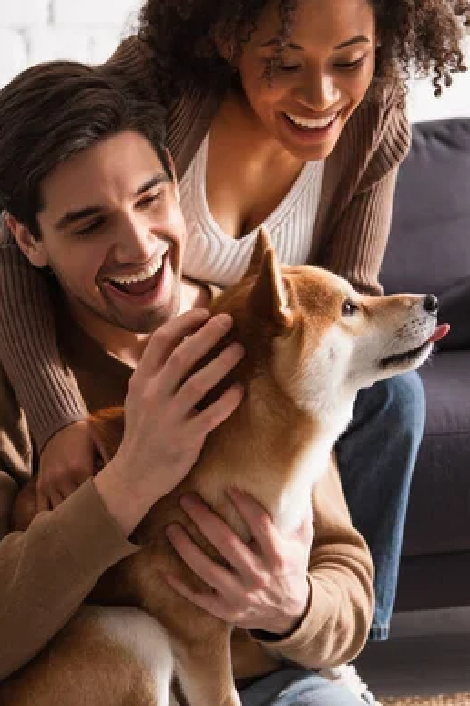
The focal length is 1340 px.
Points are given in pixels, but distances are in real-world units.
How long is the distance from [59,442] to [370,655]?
4.62 feet

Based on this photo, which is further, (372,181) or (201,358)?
(372,181)

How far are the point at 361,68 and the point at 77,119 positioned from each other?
16.6 inches

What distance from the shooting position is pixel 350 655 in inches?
61.7

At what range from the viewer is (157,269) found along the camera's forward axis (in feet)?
4.73

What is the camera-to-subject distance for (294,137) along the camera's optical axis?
1674 mm

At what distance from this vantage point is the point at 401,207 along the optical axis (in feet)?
10.2

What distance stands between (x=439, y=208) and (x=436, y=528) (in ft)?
3.08

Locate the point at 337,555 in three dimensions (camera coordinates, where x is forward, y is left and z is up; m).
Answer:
(1.59, -0.12, -0.24)

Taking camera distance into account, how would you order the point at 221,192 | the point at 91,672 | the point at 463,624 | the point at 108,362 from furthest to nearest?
the point at 463,624 → the point at 221,192 → the point at 108,362 → the point at 91,672

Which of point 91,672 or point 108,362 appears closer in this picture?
point 91,672

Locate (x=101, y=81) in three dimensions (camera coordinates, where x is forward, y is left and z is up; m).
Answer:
(1.47, 0.15, 0.30)

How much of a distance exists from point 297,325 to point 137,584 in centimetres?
31

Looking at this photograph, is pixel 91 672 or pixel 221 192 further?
pixel 221 192

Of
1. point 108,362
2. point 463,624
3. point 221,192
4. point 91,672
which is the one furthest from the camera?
point 463,624

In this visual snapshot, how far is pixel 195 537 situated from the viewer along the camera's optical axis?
136cm

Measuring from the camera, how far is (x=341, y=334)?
4.33 ft

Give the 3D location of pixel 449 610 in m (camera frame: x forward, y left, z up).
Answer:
(2.91, -0.47, -0.56)

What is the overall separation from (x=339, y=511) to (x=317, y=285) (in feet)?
1.31

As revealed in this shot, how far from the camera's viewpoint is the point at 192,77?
1.77m

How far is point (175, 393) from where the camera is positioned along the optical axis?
129 cm

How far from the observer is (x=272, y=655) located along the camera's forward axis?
1.57 meters

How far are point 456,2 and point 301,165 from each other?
30 centimetres
